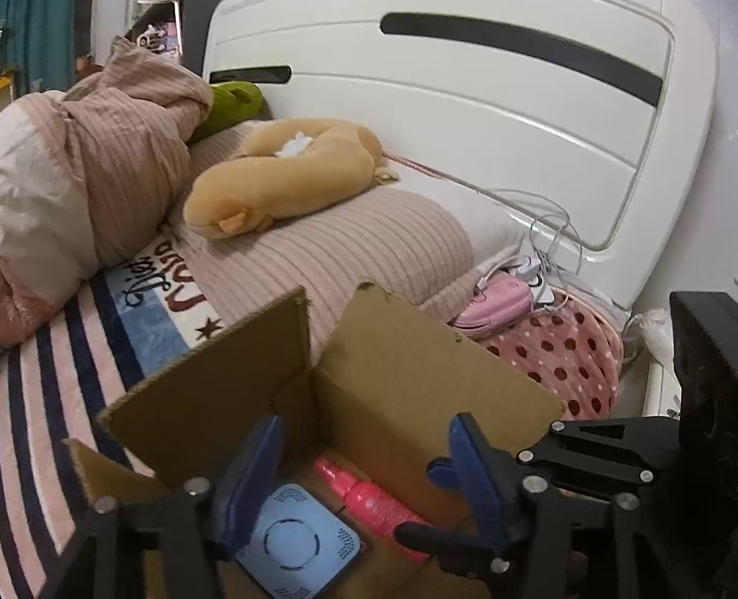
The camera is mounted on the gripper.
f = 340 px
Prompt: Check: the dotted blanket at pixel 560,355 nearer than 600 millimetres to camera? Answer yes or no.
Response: yes

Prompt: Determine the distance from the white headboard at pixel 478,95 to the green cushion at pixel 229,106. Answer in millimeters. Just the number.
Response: 526

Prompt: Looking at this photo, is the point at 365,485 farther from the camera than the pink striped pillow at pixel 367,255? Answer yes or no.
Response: no

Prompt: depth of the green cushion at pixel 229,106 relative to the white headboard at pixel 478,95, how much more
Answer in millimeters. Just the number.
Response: 151

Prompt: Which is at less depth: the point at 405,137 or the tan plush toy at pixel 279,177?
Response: tan plush toy at pixel 279,177

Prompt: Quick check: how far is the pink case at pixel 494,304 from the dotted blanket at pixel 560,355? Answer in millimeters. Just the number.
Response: 112

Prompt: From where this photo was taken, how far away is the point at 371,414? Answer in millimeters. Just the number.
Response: 203

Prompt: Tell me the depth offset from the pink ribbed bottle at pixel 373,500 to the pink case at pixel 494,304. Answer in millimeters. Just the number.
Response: 167

